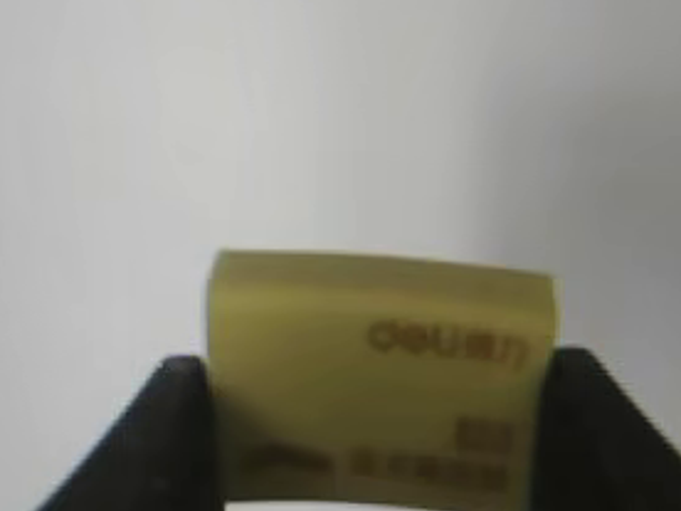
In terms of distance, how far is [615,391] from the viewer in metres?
0.108

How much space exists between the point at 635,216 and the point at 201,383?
0.110m

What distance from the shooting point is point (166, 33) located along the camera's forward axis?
199 mm

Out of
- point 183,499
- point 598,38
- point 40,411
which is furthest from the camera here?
point 40,411

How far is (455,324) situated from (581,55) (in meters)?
0.102

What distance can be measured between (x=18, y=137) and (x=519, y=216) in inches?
3.36

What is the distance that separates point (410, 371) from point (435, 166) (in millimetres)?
100

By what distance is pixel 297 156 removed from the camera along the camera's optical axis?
0.664 ft

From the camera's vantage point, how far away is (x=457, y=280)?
10.8 cm

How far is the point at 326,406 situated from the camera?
0.106 meters

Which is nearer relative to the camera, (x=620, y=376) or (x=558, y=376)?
(x=558, y=376)

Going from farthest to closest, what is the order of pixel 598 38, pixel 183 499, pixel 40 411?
pixel 40 411 > pixel 598 38 > pixel 183 499

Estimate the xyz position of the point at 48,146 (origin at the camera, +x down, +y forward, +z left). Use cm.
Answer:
(-1.8, 20.6, 4.9)

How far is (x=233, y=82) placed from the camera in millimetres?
200

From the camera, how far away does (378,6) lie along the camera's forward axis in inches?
7.65

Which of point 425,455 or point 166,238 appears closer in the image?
point 425,455

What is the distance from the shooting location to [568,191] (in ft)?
0.654

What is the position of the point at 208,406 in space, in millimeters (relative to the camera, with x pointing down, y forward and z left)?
(13, 108, 12)

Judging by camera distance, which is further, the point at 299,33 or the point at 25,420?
the point at 25,420

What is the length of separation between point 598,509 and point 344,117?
11.8 centimetres

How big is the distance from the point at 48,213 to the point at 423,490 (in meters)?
0.119

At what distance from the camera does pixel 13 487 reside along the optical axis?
0.223 metres

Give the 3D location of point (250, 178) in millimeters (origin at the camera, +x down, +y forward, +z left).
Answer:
(-13, 204, 15)
